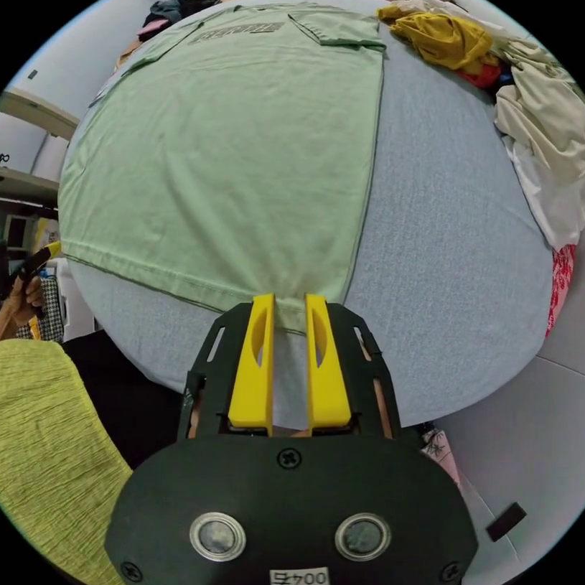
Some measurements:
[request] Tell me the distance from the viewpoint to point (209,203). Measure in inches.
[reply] ~9.1in
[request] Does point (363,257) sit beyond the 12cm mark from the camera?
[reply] yep
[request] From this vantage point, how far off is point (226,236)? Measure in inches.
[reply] ~9.0in
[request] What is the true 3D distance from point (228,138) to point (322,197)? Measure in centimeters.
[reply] ~16.1cm
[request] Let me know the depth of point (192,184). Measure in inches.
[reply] ~9.1in
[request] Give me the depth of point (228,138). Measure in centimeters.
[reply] ~22.6cm
